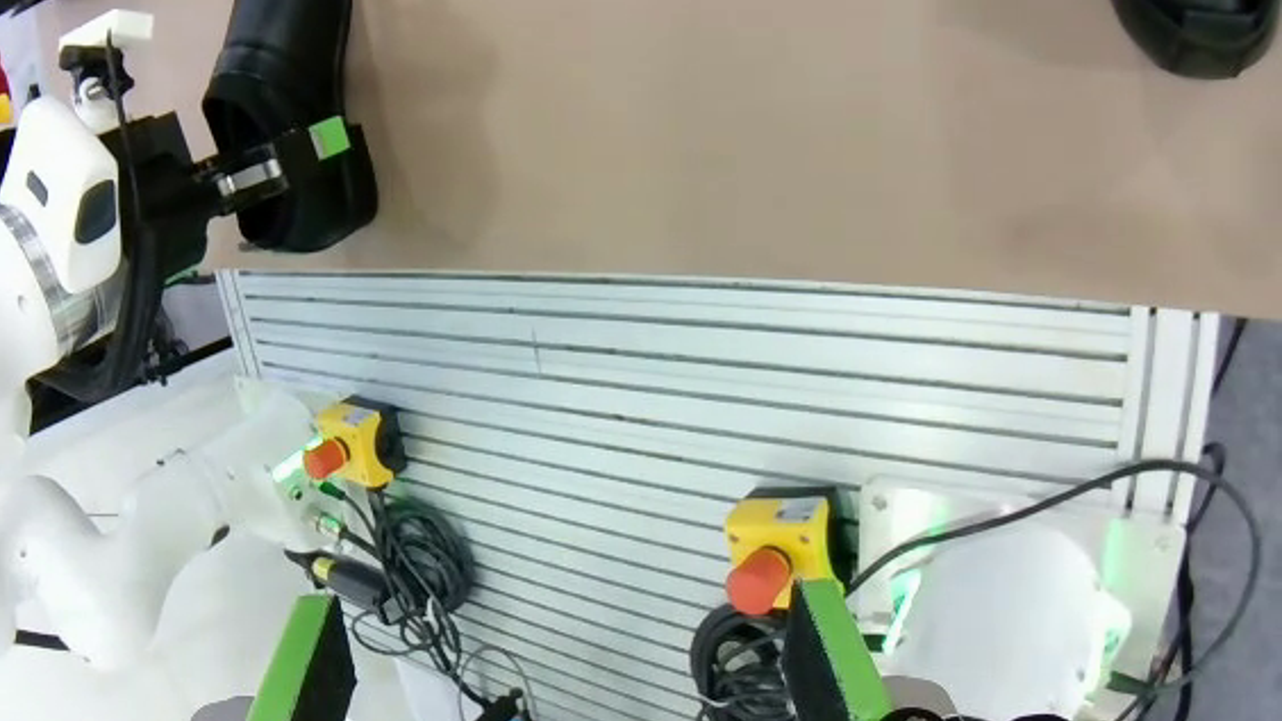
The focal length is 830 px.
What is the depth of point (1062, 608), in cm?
43.8
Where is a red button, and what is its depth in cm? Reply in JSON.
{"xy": [764, 576], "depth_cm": 55.2}
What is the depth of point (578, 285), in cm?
66.6
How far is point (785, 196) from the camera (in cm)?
39.4
